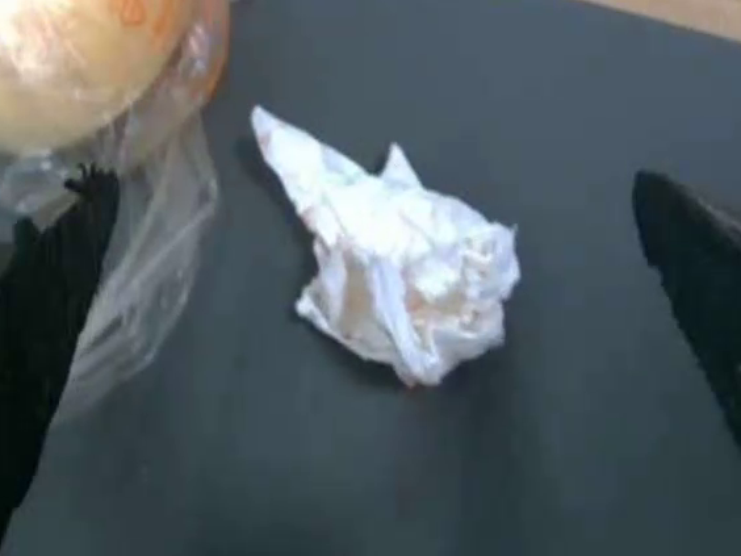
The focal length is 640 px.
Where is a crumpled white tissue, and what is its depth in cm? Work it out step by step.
Location: (405, 271)
Edges: (278, 181), (502, 340)
Size in the image = √((502 − 278)² + (340 − 181)²) = 275 px
Physical size ≈ 6.3 cm
Depth = focal length × physical size ÷ size in the image = 640 × 6.3 ÷ 275 = 14.7 cm
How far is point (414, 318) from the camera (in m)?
0.145
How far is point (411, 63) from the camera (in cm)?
19.9
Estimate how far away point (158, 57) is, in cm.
16.9
